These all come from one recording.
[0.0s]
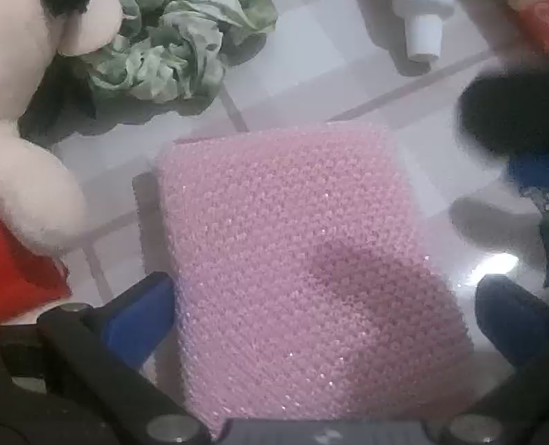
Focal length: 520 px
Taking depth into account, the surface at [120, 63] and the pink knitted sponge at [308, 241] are 10cm apart.
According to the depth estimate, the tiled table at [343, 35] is 21cm from the camera.
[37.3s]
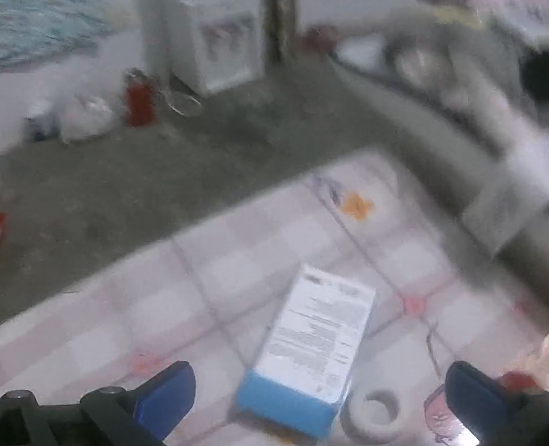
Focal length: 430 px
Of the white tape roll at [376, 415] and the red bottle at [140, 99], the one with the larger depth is the red bottle.
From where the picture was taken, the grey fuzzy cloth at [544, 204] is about 30cm away.
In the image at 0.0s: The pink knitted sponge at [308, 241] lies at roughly 14cm from the camera.
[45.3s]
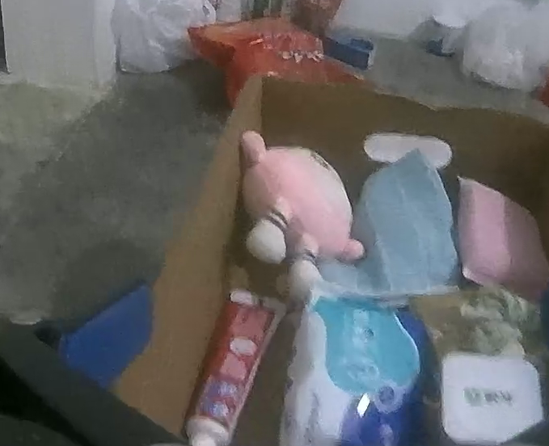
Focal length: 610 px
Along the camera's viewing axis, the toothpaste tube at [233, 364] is 39cm out.
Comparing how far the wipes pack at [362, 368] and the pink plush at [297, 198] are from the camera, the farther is the pink plush.
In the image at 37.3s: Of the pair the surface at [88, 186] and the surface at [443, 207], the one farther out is the surface at [88, 186].
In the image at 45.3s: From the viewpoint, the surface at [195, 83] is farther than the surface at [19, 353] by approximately 138cm.
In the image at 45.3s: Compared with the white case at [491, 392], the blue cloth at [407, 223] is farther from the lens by 14cm.
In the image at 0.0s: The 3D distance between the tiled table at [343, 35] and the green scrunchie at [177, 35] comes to 7cm.
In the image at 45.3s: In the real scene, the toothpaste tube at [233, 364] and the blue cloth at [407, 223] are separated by 18cm, point to point.
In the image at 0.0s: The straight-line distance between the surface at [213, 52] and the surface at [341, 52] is 6cm.
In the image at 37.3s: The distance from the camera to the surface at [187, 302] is 35cm.
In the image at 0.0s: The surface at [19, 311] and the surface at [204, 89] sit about 11cm from each other.
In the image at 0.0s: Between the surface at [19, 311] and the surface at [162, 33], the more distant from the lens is the surface at [162, 33].
